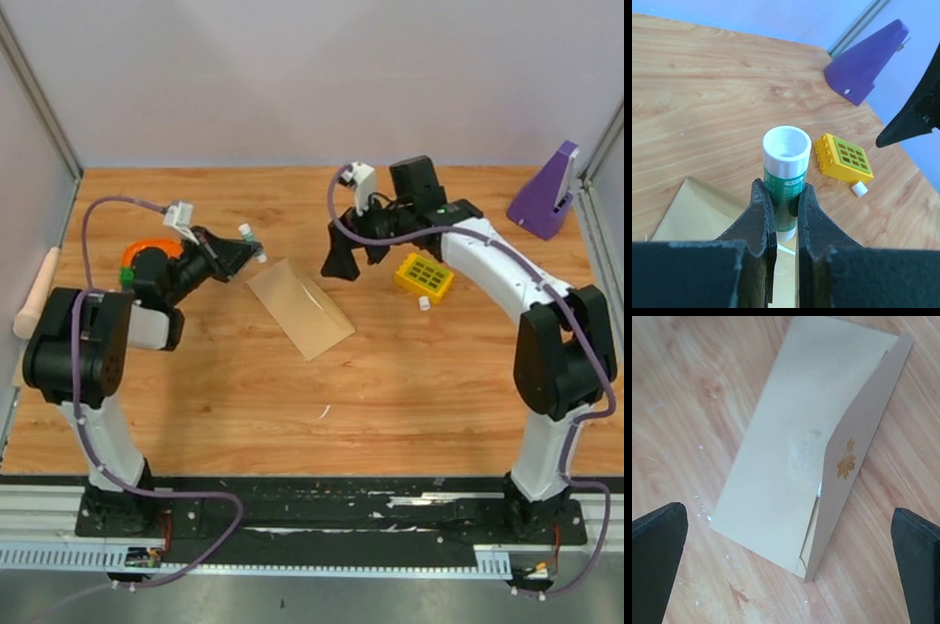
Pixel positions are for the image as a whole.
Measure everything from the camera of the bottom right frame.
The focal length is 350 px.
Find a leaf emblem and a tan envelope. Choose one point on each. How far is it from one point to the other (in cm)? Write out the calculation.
Leaf emblem: at (846, 465), depth ≈ 28.2 cm
Tan envelope: at (786, 466), depth ≈ 31.4 cm
Difference in the image plane ≈ 5.0 cm
Depth difference = 31.4 - 28.2 = 3.2 cm
Distance = √(difference in the image plane² + depth difference²) = √(5.0² + 3.2²) = 5.9 cm
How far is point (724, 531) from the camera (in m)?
0.325
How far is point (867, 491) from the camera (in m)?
0.292
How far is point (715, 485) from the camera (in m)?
0.332
